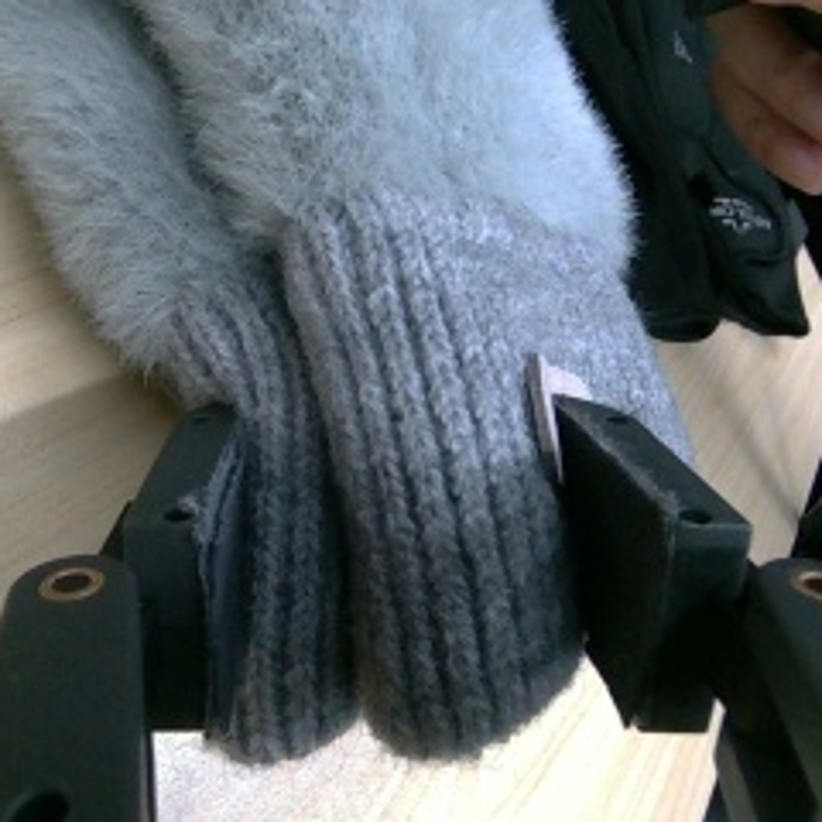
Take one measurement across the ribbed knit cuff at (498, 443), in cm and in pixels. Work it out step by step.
Real size ~ 5.9 cm
Opposite edges: (455, 207), (546, 702)
Size in the image = sqrt((546 - 455)**2 + (702 - 207)**2) = 503 px
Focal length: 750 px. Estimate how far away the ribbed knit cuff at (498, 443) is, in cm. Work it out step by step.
Distance from the camera = focal length * real size / size in the image = 750 * 5.9 / 503 = 8.8 cm
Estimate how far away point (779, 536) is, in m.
0.276
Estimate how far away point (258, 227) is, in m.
0.093
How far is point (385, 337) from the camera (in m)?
0.084
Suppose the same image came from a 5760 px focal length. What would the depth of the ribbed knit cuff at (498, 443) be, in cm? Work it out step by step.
Distance from the camera = focal length * real size / size in the image = 5760 * 5.9 / 503 = 67.6 cm
